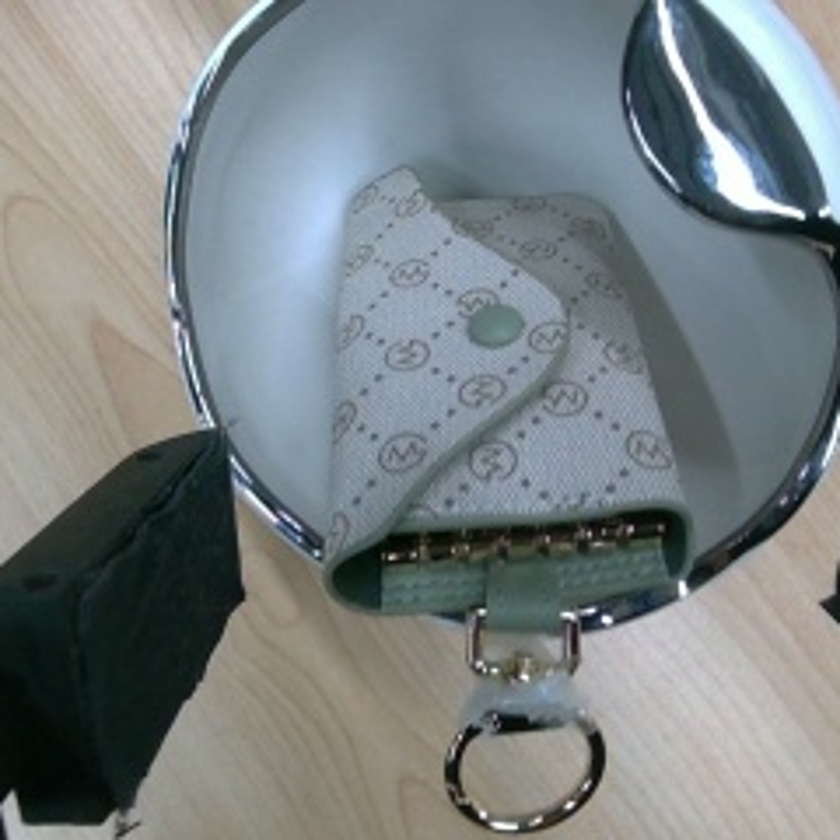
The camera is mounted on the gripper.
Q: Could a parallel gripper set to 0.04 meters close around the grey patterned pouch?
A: No
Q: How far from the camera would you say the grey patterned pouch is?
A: 0.125 meters
